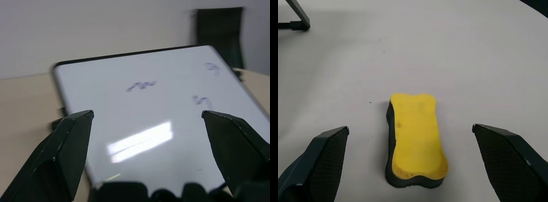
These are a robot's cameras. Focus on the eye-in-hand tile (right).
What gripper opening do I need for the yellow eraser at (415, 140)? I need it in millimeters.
roughly 32 millimeters

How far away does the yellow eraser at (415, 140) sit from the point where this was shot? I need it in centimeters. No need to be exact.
I'd estimate 12 centimeters.

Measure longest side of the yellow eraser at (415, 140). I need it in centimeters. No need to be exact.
6 centimeters.

